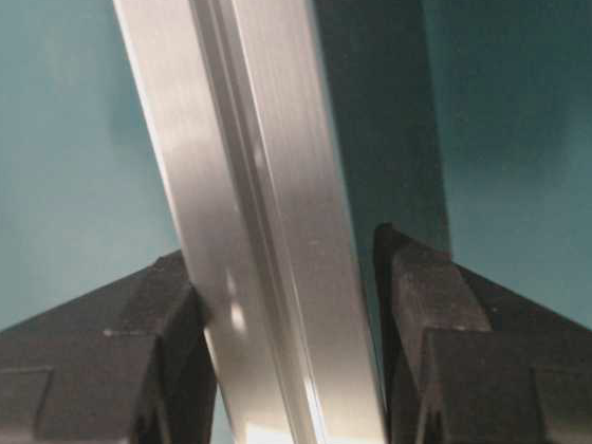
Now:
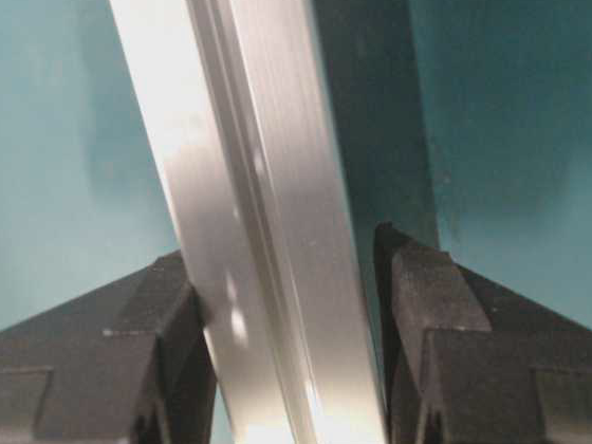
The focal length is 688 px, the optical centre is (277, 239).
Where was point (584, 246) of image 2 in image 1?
[561, 227]
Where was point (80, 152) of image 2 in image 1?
[91, 140]
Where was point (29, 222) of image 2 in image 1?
[42, 206]
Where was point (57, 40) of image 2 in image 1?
[70, 35]
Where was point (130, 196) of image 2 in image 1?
[137, 181]
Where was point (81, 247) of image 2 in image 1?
[92, 230]
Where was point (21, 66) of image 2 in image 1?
[36, 59]
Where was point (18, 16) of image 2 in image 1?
[33, 13]
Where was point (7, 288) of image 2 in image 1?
[22, 268]
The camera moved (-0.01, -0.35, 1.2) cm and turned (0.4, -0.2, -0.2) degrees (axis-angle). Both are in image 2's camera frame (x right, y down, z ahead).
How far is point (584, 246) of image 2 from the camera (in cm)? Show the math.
Same point in image 1: (561, 227)
Lens distortion: small
With the camera's turn undone = (561, 227) rotated by (-0.4, 0.2, 0.2) degrees = (564, 233)
Disparity in x = 564 − 584 = -20 px
Pixels from centre = 564 − 277 = 287 px
Depth = (focal length × move right − pixels from centre × move ahead) / disparity = (688 × (-0.01) − 287 × 1.2) / (-20) = (-6.88 − 344.4) / (-20) = -351.28 / (-20) = 17.6 cm
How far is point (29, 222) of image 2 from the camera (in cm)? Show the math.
Same point in image 1: (42, 206)
Lens distortion: small
With the camera's turn undone = (42, 206) rotated by (-0.4, 0.2, 0.2) degrees = (45, 210)
Disparity in x = 45 − 29 = 16 px
Pixels from centre = 45 − 277 = -232 px
Depth = (focal length × move right − pixels from centre × move ahead) / disparity = (688 × (-0.01) − (-232) × 1.2) / 16 = (-6.88 − (-278.4)) / 16 = 271.52 / 16 = 17.0 cm
